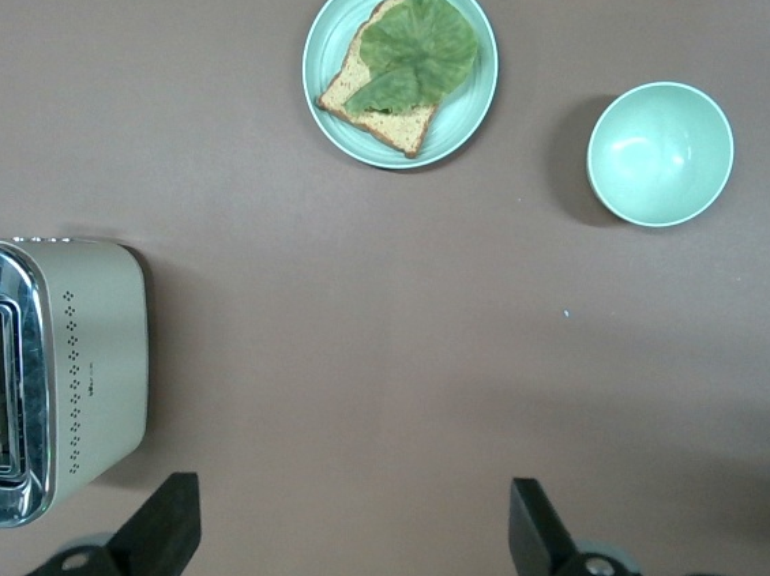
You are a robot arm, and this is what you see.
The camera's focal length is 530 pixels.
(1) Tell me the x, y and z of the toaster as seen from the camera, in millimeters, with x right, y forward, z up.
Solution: (-283, 434, -4)
